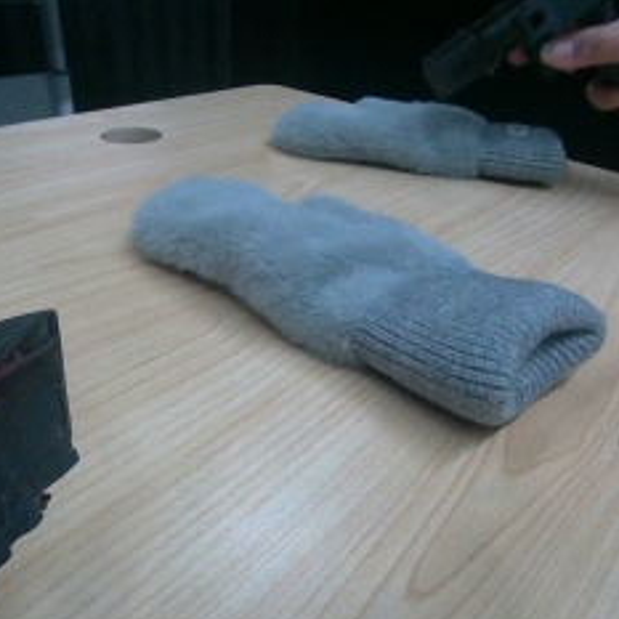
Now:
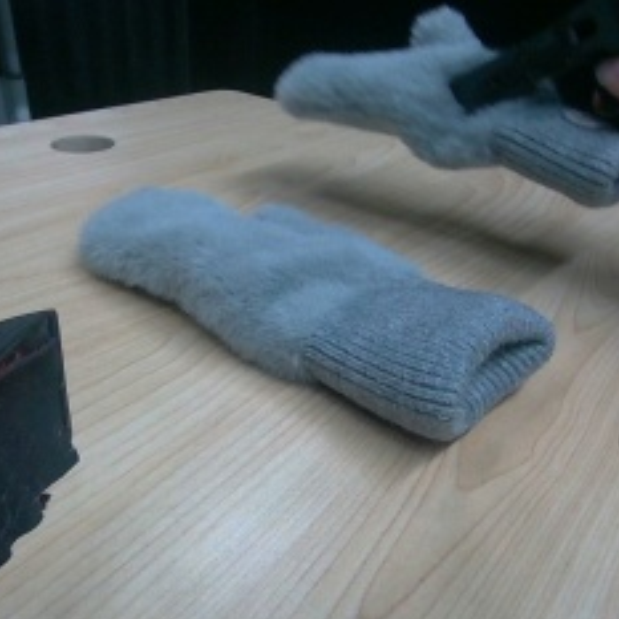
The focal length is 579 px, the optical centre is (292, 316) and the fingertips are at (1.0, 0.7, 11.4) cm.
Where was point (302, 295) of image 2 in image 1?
[352, 280]
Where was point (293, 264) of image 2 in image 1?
[344, 250]
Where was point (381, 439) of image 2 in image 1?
[429, 422]
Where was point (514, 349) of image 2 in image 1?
[564, 338]
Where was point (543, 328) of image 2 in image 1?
[594, 317]
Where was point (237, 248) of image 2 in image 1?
[289, 234]
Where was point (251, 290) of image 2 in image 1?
[302, 275]
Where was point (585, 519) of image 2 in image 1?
out of view
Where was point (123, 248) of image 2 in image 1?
[176, 232]
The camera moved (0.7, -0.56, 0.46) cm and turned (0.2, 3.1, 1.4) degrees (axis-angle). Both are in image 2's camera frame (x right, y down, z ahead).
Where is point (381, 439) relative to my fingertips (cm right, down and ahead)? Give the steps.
In image 1: (429, 422)
Lens distortion: small
With the camera's turn undone = (429, 422) rotated by (-0.2, -3.1, -1.4) degrees = (399, 420)
Parallax in y = 420 - 439 = -19 px
Pixels from centre = 420 - 316 = 104 px
Depth = (focal length * move down - pixels from centre * move ahead) / parallax = (579 * (-0.56) - 104 * 0.46) / (-19) = (-324.24 - 47.84) / (-19) = -372.08 / (-19) = 19.6 cm
Right of the camera = (x - centre x) * depth / focal length = (381 - 292) * 19.6 / 579 = 3.0 cm
Down from the camera = (y - centre y) * depth / focal length = (439 - 316) * 19.6 / 579 = 4.2 cm
From the fingertips = (right, down, depth) - fingertips = (3.0, 4.2, 19.6) - (1.0, 0.7, 11.4) = (2.0, 3.5, 8.2) cm
Between the fingers? no
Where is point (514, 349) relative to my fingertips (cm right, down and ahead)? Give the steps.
In image 1: (564, 338)
Lens distortion: small
With the camera's turn undone = (564, 338) rotated by (-0.2, -3.1, -1.4) degrees = (527, 333)
Parallax in y = 333 - 349 = -16 px
Pixels from centre = 333 - 316 = 17 px
Depth = (focal length * move down - pixels from centre * move ahead) / parallax = (579 * (-0.56) - 17 * 0.46) / (-16) = (-324.24 - 7.82) / (-16) = -332.06 / (-16) = 20.8 cm
Right of the camera = (x - centre x) * depth / focal length = (514 - 292) * 20.8 / 579 = 8.0 cm
Down from the camera = (y - centre y) * depth / focal length = (349 - 316) * 20.8 / 579 = 1.2 cm
From the fingertips = (right, down, depth) - fingertips = (8.0, 1.2, 20.8) - (1.0, 0.7, 11.4) = (7.0, 0.5, 9.4) cm
Between the fingers? no
